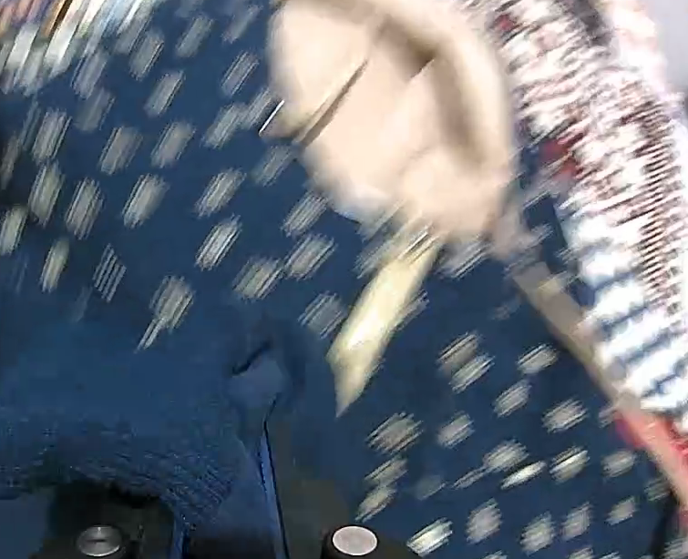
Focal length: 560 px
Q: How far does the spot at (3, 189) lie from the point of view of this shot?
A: about 18 centimetres
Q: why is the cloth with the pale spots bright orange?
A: it isn't orange, the spotted cloth is dark blue.
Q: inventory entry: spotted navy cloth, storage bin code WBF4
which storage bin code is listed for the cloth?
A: bin code WBF4
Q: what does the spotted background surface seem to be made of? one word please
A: fabric
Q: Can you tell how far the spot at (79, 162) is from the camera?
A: about 19 centimetres
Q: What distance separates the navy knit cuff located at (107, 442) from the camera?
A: about 9 centimetres
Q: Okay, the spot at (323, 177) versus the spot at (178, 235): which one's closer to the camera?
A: the spot at (178, 235)
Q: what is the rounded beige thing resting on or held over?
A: it's on or just over the dark blue cloth with pale spots.
